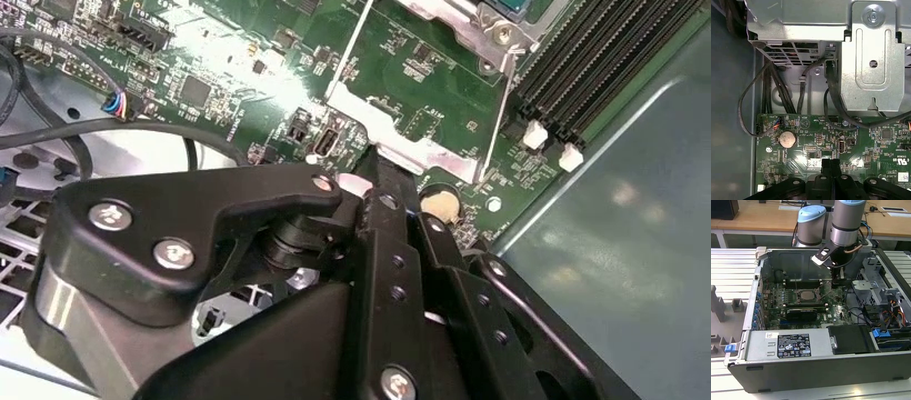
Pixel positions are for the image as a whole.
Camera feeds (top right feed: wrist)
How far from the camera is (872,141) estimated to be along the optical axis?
0.200 meters

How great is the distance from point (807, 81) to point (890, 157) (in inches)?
5.60

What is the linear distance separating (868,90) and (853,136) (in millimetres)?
96

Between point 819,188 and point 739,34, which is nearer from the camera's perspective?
point 819,188

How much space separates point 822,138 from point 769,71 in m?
0.112

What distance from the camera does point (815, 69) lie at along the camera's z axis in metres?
0.217

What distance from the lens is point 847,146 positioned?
0.202 meters

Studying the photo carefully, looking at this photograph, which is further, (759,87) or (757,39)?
(759,87)

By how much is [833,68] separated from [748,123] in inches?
4.56

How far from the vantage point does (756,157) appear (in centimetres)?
20.8

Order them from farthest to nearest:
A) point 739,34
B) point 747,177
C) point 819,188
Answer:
point 747,177
point 739,34
point 819,188

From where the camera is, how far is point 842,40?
0.126 m

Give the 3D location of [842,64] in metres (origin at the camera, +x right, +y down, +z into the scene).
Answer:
(0.024, -0.027, 0.124)

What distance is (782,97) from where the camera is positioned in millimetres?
217

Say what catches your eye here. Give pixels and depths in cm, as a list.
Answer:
- metal drive cage (871, 62): 12.3 cm
- coin battery (788, 138): 20.0 cm

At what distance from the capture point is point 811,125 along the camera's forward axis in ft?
0.675

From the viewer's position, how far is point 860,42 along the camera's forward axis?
12.3cm

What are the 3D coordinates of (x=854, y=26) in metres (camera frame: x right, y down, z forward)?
(0.033, -0.056, 0.124)
